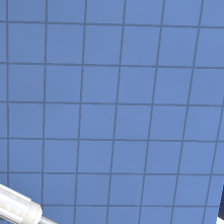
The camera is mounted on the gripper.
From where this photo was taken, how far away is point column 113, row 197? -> Roughly 7.0 inches
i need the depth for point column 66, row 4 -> Roughly 6.4 inches
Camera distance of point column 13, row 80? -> Roughly 6.1 inches
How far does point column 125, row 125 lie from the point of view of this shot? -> Roughly 7.0 inches
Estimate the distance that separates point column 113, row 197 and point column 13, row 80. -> Roughly 3.8 inches
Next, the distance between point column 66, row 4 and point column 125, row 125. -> Roughly 3.0 inches
